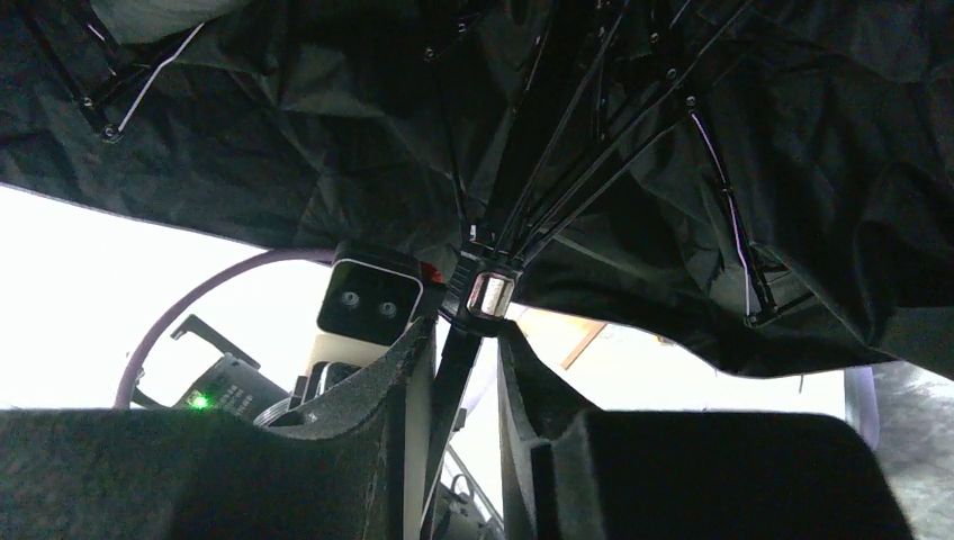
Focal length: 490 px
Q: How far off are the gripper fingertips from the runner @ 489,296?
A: 2.1 centimetres.
